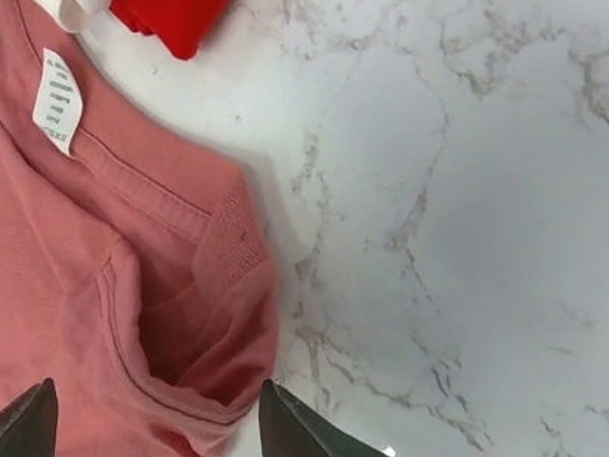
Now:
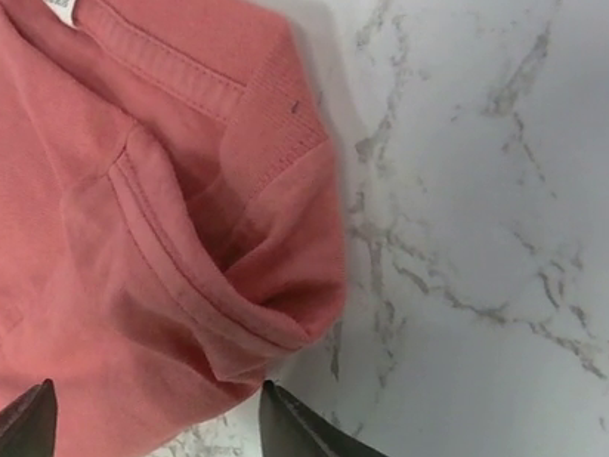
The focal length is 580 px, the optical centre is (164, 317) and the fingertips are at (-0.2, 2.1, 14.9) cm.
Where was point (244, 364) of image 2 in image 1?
[209, 439]
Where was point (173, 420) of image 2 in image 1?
out of view
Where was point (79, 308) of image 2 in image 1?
[74, 388]
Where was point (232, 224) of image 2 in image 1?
[203, 322]
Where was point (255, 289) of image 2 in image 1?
[216, 376]
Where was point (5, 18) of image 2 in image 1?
[11, 145]
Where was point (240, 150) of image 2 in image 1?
[207, 264]
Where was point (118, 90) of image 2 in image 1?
[109, 211]
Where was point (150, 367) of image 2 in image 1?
[133, 442]
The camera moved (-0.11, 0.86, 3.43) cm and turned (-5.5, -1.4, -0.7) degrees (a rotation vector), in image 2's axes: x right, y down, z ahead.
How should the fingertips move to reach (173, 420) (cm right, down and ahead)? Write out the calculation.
Same point in image 1: out of view, so can't triangulate
Estimated depth: about 16.2 cm
Right of the camera = (x - centre x) * depth / focal length = (173 - 164) * 16.2 / 580 = 0.3 cm
Down from the camera = (y - centre y) * depth / focal length = (420 - 317) * 16.2 / 580 = 2.9 cm
From the fingertips = (right, down, depth) - fingertips = (0.3, 2.9, 16.2) - (-0.2, 2.1, 14.9) = (0.5, 0.8, 1.3) cm
Is that point where the fingertips would close? maybe
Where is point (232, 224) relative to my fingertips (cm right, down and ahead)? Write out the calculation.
Same point in image 1: (203, 322)
Lens distortion: small
Corrected for the turn = (203, 322) rotated by (5.5, 1.4, 0.7) degrees = (218, 267)
Disparity in y = 267 - 224 = 43 px
Pixels from centre = 267 - 317 = -50 px
Depth = (focal length * move down - pixels from centre * move ahead) / disparity = (580 * 0.86 - (-50) * 3.43) / 43 = (498.8 - (-171.5)) / 43 = 670.3 / 43 = 15.6 cm
Right of the camera = (x - centre x) * depth / focal length = (232 - 164) * 15.6 / 580 = 1.8 cm
Down from the camera = (y - centre y) * depth / focal length = (224 - 317) * 15.6 / 580 = -2.5 cm
From the fingertips = (right, down, depth) - fingertips = (1.8, -2.5, 15.6) - (-0.2, 2.1, 14.9) = (2.0, -4.6, 0.7) cm
Is that point where the fingertips would close? no
